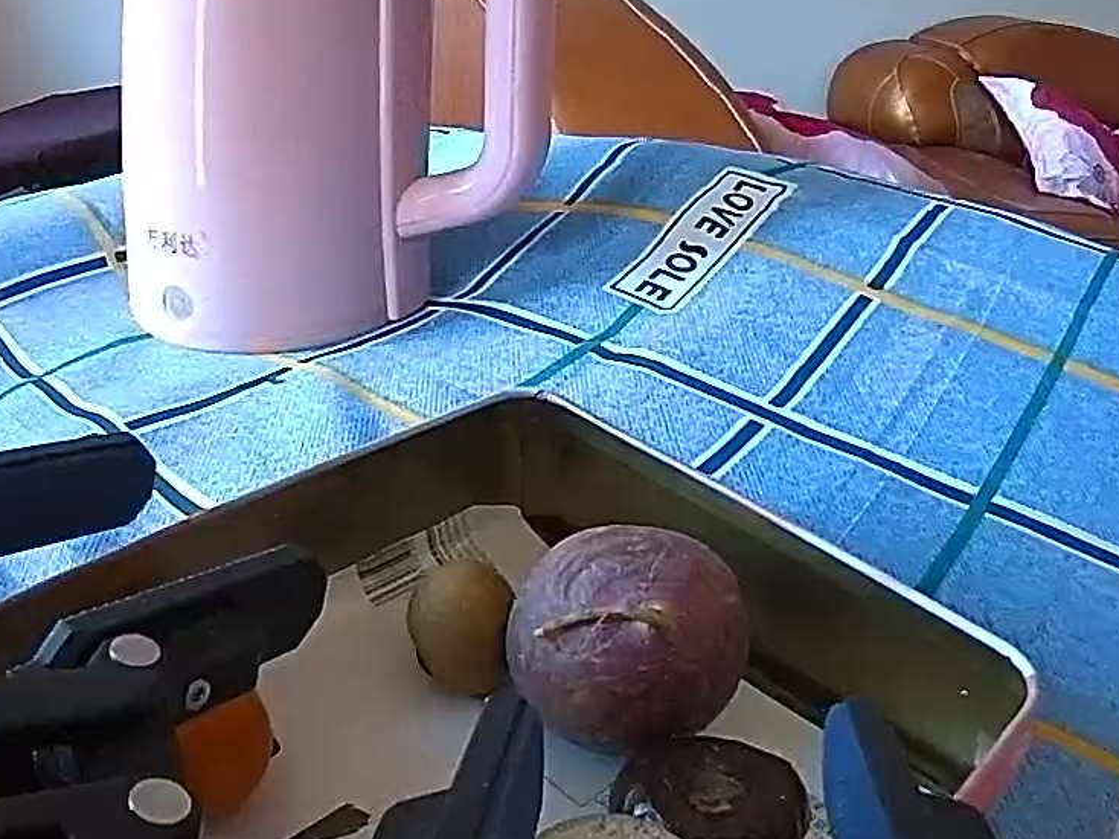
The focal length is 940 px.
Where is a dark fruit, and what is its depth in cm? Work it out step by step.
Location: (627, 642)
Opposite edges: (508, 659), (745, 608)
Size in the image = √((745 - 508)² + (659 - 608)²) = 242 px
Real size ≈ 4.7 cm
Depth = focal length × real size / size in the image = 940 × 4.7 / 242 = 18.3 cm
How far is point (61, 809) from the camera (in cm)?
7.3
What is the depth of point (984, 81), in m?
2.153
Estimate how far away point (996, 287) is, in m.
0.348
